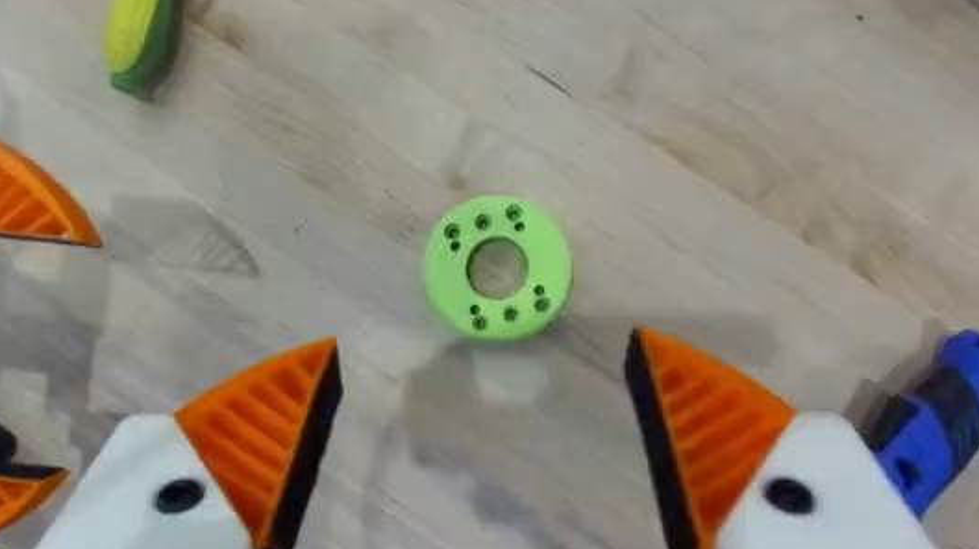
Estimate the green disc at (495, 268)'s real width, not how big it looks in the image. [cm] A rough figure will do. The green disc at (495, 268): about 9 centimetres.
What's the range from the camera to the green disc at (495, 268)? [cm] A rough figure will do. Looks like 42 centimetres.
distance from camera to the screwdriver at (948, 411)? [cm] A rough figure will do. Around 37 centimetres.
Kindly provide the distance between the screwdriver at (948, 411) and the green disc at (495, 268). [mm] That's roughly 266 millimetres.
